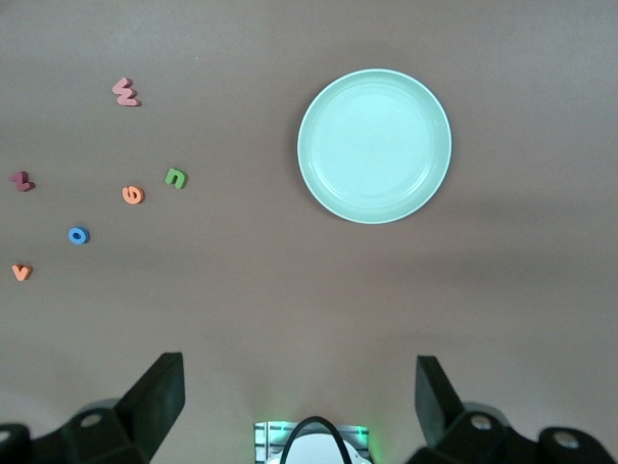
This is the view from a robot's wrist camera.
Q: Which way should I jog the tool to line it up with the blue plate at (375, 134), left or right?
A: Right.
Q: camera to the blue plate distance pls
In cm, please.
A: 52.6 cm.
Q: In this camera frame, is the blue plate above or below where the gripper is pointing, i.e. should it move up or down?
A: Up.
